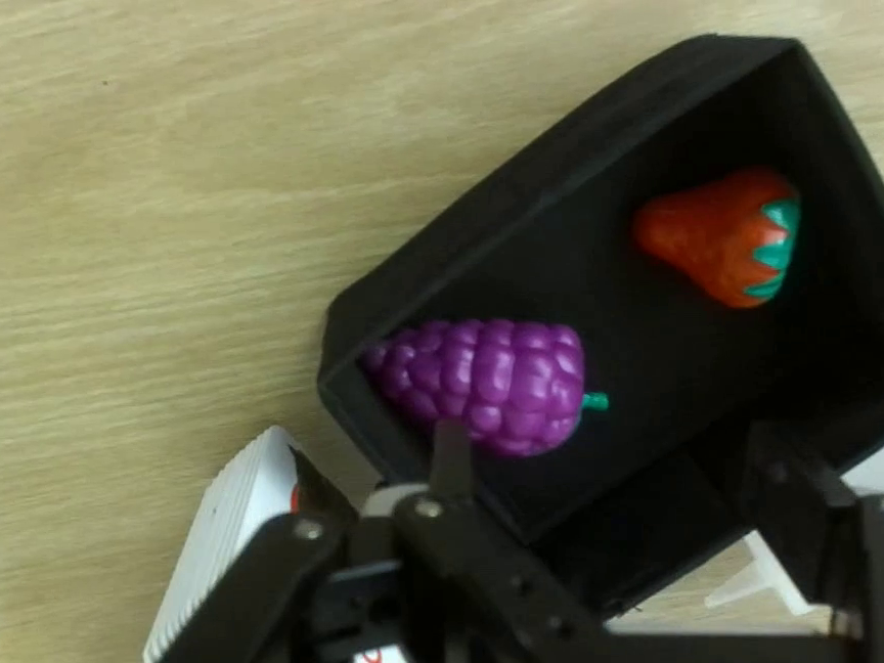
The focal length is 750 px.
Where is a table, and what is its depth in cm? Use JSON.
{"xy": [80, 257], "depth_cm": 25.8}
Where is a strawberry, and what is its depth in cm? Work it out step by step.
Position in the image: (721, 240)
Edge pixels: (688, 278), (764, 168)
Span in the image = √((764 − 688)² + (278 − 168)²) = 134 px
Actual span ≈ 4.1 cm
Depth = focal length × actual span ÷ span in the image = 750 × 4.1 ÷ 134 = 22.9 cm
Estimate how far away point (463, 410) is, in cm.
24.8
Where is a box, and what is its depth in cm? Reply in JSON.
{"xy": [561, 177], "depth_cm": 20.9}
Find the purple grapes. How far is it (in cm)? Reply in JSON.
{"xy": [490, 383], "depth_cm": 24.3}
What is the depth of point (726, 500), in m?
0.271
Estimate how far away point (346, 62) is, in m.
0.243
